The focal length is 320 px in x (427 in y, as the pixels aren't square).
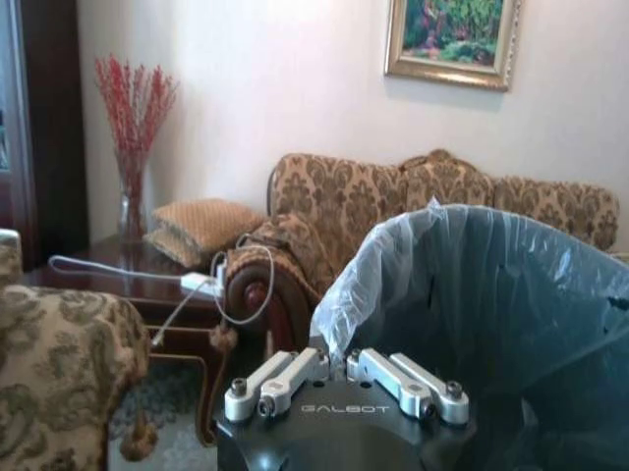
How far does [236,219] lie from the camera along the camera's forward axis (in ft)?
5.37

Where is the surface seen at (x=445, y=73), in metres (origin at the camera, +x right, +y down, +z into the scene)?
(0.796, -0.772, 2.002)

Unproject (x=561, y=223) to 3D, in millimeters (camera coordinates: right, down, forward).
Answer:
(1328, -54, 1736)

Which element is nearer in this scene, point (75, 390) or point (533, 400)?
point (533, 400)

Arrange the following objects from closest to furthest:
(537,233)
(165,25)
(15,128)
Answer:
(537,233) → (15,128) → (165,25)

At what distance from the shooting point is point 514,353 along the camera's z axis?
0.24m

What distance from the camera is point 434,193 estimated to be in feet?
5.53

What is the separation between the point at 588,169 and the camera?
2158mm

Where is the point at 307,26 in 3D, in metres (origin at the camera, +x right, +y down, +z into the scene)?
(-0.072, -0.952, 1.918)

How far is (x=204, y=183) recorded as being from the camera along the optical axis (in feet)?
6.52

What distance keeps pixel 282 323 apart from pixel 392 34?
4.937 feet

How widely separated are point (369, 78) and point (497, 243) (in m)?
1.91

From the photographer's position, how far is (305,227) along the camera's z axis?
4.462ft

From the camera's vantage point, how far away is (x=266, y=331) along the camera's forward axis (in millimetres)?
1194

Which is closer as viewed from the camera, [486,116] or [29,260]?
[29,260]

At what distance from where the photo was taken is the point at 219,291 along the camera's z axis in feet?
3.95

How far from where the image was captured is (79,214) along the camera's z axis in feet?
6.16

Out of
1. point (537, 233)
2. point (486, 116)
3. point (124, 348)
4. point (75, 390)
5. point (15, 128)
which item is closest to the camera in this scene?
point (537, 233)

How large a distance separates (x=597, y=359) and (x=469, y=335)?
7.8 centimetres

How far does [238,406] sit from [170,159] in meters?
2.06

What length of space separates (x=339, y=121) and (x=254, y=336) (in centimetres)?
120.3

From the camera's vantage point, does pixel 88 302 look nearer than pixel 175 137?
Yes

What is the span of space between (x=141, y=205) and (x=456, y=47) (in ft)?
6.66
